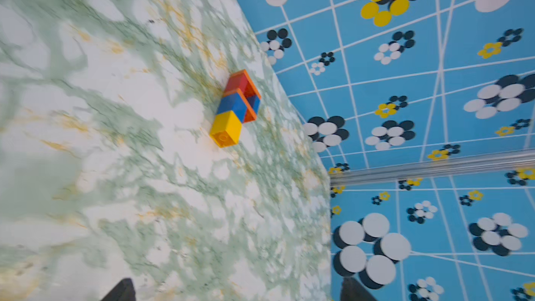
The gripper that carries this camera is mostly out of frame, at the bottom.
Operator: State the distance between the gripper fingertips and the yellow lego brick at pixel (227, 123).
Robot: 0.293m
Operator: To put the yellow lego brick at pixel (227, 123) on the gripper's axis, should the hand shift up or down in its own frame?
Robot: down
